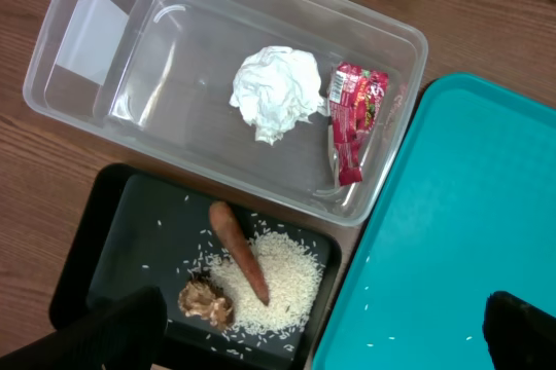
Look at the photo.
Input: Range to the red-and-white wrapper?
Output: 14.7 inches.
Input: From where this photo was taken, how far away is the brown sausage?
Output: I'd estimate 14.3 inches.
Input: Looking at the picture, what's the actual width of the crumpled white napkin?
Output: I'd estimate 3.7 inches.
Input: What's the distance to the black tray from the camera position?
Output: Looks like 15.0 inches.
Input: What distance is the crumpled white napkin from the camera at?
Output: Roughly 13.2 inches from the viewpoint.
